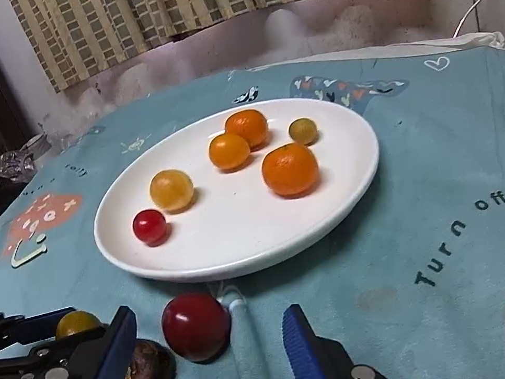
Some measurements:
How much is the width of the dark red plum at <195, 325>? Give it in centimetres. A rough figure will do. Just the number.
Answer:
4
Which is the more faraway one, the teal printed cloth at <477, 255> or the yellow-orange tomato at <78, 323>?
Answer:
yellow-orange tomato
